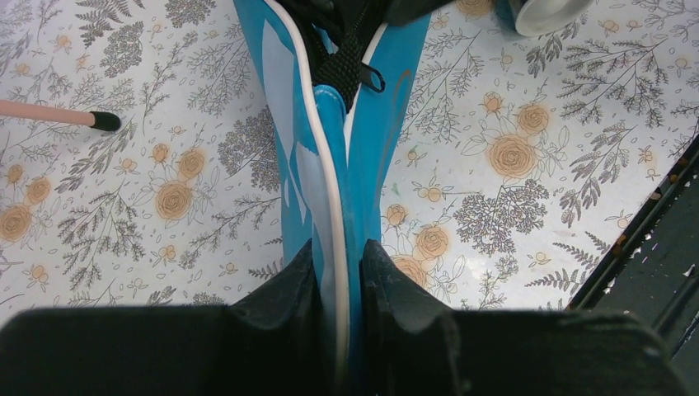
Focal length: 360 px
> What's the camera depth reading for point <193, 367>? I need it in millimeters. A rough figure will do.
31 millimetres
> At what distance from the camera does point <650, 322> appear? I need it in millimeters. A rough figure will do.
274 millimetres
> Between point <385, 193> and point <35, 183>, how much farther out is the latter? I need it in millimeters. A rough figure will do.
55 millimetres
> What's the spatial distance between point <120, 242> and point <193, 367>? I need it in millimeters. A rough figure will do.
387 millimetres
> what depth is point <120, 242> at
I need it in millimeters. A rough figure will do.
351 millimetres
